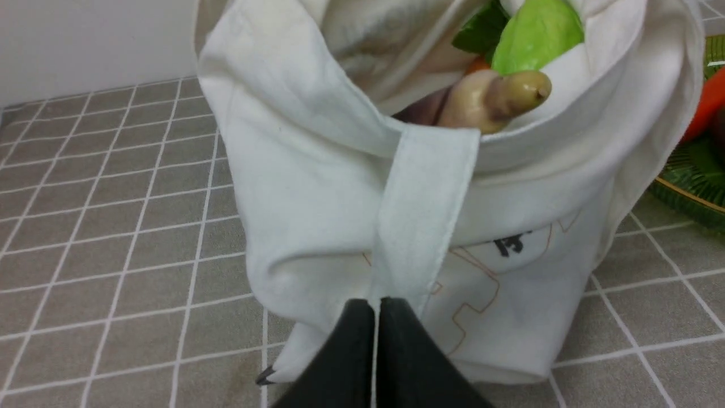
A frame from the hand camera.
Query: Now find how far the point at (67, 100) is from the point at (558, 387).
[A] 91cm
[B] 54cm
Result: [B] 54cm
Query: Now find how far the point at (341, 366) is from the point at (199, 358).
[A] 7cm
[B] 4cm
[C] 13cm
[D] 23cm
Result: [D] 23cm
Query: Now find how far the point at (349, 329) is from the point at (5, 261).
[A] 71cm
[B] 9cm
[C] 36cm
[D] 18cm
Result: [C] 36cm
